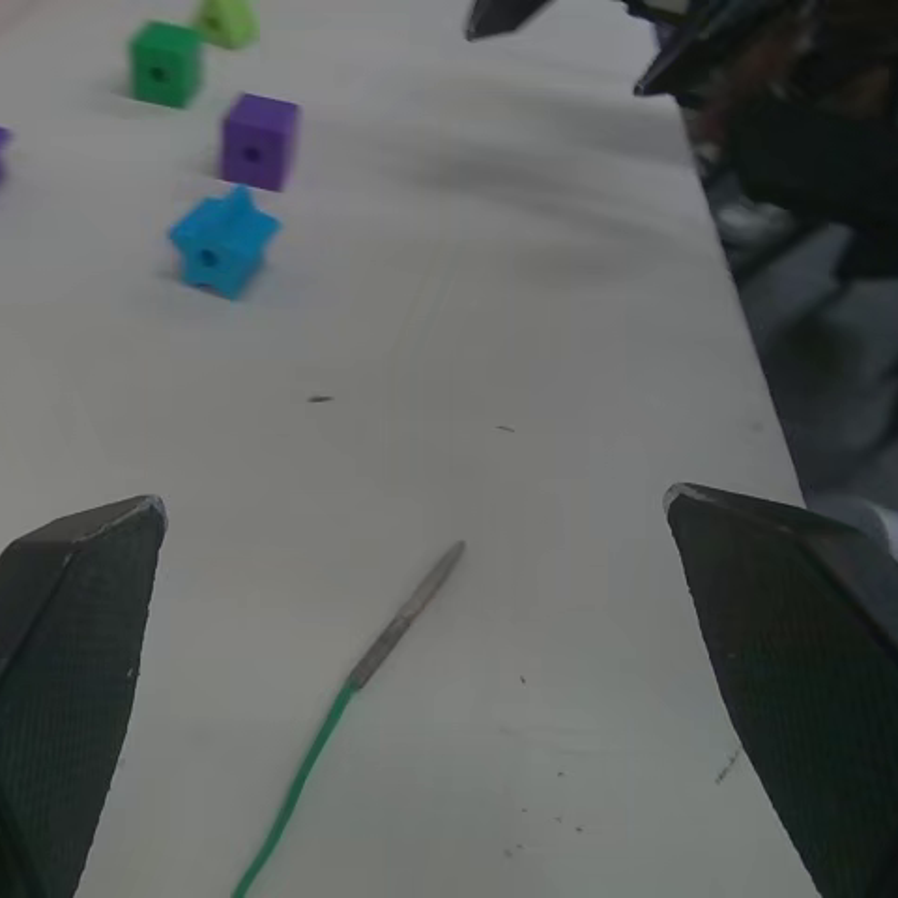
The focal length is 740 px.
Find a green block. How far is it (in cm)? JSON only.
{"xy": [165, 51], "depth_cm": 35.5}
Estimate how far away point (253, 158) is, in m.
0.32
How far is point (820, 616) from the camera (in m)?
0.07
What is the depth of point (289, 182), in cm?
33.6
